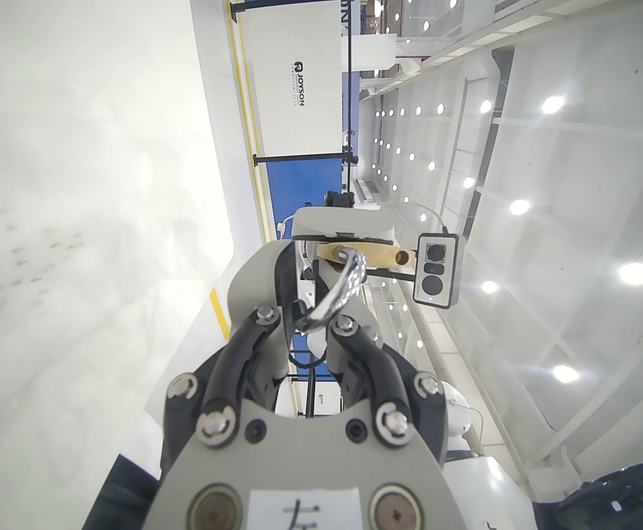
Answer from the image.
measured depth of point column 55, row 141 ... 188 mm
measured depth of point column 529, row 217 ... 4152 mm
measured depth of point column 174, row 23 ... 340 mm
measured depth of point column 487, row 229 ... 5148 mm
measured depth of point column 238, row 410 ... 62 mm
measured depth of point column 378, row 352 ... 80 mm
